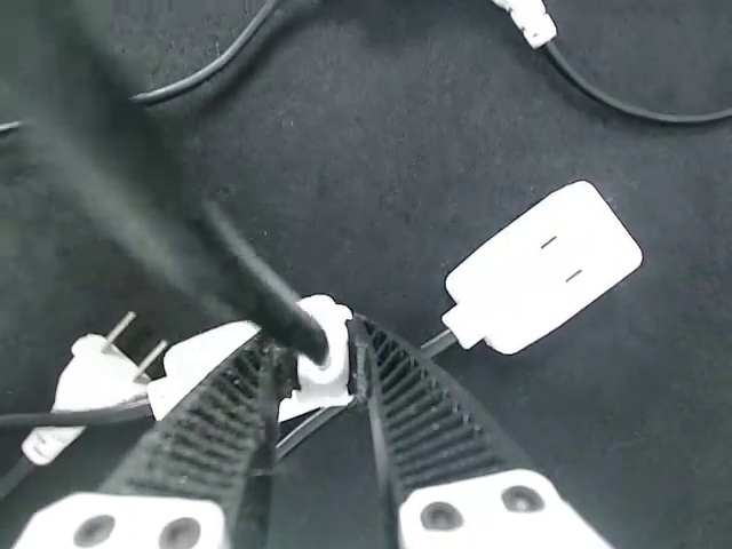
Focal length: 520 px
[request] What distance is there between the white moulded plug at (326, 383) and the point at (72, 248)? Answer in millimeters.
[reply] 96 mm
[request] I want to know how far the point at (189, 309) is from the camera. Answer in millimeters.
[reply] 161 mm
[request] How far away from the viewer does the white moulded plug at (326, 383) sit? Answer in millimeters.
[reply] 118 mm
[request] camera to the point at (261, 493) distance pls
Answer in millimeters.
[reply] 89 mm
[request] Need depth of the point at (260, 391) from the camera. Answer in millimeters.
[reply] 100 mm
